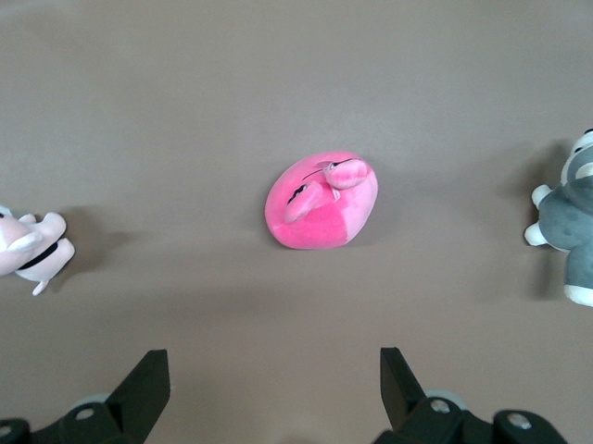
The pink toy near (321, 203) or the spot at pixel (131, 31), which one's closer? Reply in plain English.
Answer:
Looks like the pink toy near (321, 203).
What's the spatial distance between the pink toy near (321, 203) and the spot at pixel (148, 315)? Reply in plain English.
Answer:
It comes to 16 inches.
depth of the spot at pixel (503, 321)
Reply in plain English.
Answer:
Maybe 27 inches.
